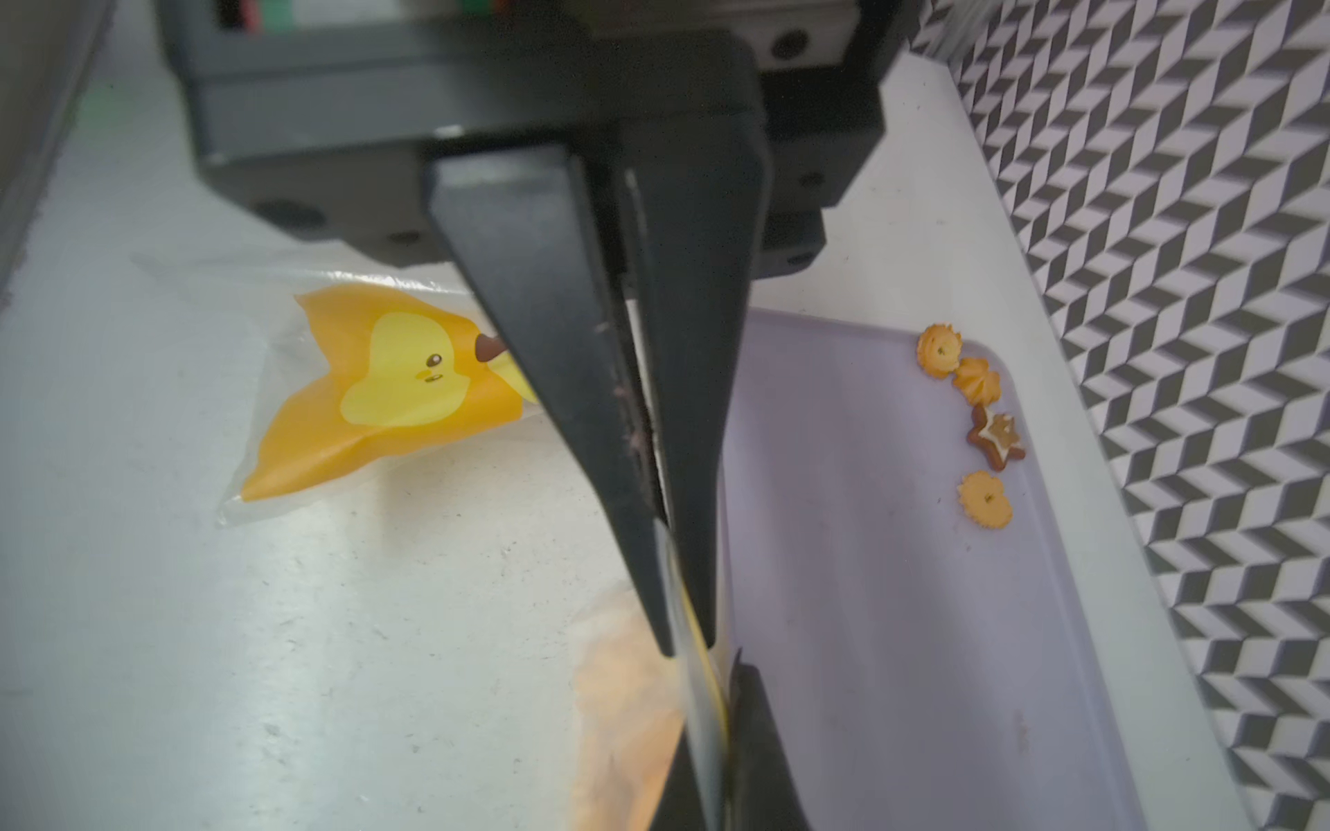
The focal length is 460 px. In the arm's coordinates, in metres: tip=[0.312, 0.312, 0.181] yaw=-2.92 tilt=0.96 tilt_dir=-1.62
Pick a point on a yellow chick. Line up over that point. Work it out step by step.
Yellow chick: pixel (388, 388)
Where the gripper would land: (687, 693)
Gap right in the picture ≈ -0.101 m
Gap up in the picture ≈ 0.108 m
Picture right, in the arm's axes = (cos(yaw), sin(yaw)) = (cos(-2.92), sin(-2.92)) = (-0.976, -0.220)
Picture up, in the arm's axes = (-sin(yaw), cos(yaw)) = (0.220, -0.976)
Move = gap right × picture right + gap up × picture up = -0.101 × (-0.976, -0.220) + 0.108 × (0.220, -0.976) = (0.122, -0.083) m
Goal = tip + move = (0.312, 0.312) + (0.122, -0.083) = (0.434, 0.229) m
Distance to move = √(0.122² + (-0.083)²) = 0.148 m
Already lined up (within 0.02 m)? 0.148 ≥ 0.02, so no
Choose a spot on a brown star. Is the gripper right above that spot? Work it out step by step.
Brown star: pixel (997, 436)
Where the gripper would land: (687, 693)
Gap right in the picture ≈ 0.326 m
Gap up in the picture ≈ 0.165 m
Picture right, in the arm's axes = (cos(yaw), sin(yaw)) = (cos(-2.92), sin(-2.92)) = (-0.976, -0.220)
Picture up, in the arm's axes = (-sin(yaw), cos(yaw)) = (0.220, -0.976)
Move = gap right × picture right + gap up × picture up = 0.326 × (-0.976, -0.220) + 0.165 × (0.220, -0.976) = (-0.282, -0.233) m
Goal = tip + move = (0.312, 0.312) + (-0.282, -0.233) = (0.030, 0.079) m
Distance to move = √((-0.282)² + (-0.233)²) = 0.366 m
Lined up (within 0.02 m)? 0.366 ≥ 0.02, so no
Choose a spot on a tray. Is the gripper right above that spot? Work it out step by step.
Tray: pixel (898, 647)
Where the gripper would land: (687, 693)
Gap right in the picture ≈ 0.206 m
Gap up in the picture ≈ 0.015 m
Picture right, in the arm's axes = (cos(yaw), sin(yaw)) = (cos(-2.92), sin(-2.92)) = (-0.976, -0.220)
Picture up, in the arm's axes = (-sin(yaw), cos(yaw)) = (0.220, -0.976)
Move = gap right × picture right + gap up × picture up = 0.206 × (-0.976, -0.220) + 0.015 × (0.220, -0.976) = (-0.198, -0.060) m
Goal = tip + move = (0.312, 0.312) + (-0.198, -0.060) = (0.114, 0.252) m
Distance to move = √((-0.198)² + (-0.060)²) = 0.207 m
Lined up (within 0.02 m)? 0.207 ≥ 0.02, so no
